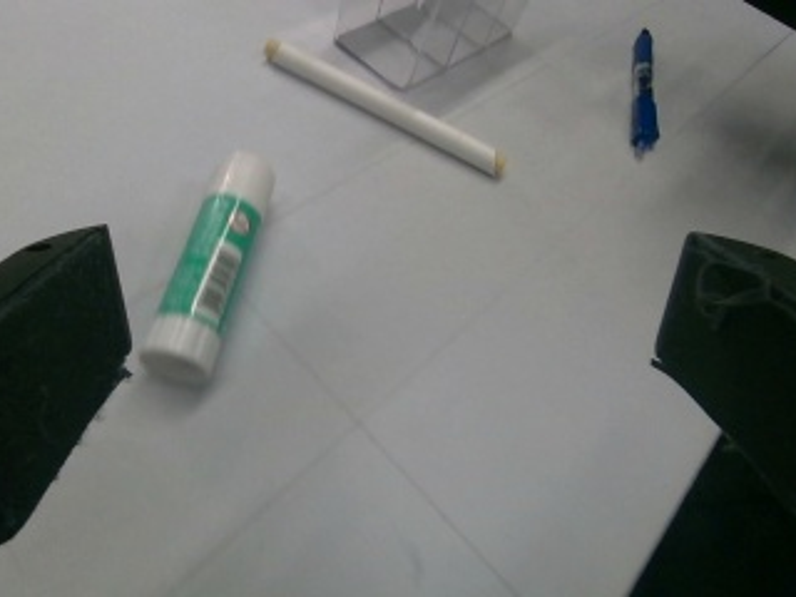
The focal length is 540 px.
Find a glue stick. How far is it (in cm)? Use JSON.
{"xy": [182, 349], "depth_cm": 17.8}
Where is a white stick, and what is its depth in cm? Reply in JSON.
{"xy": [294, 60], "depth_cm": 29.4}
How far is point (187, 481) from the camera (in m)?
0.178
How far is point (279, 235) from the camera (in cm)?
23.9
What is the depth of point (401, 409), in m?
0.208
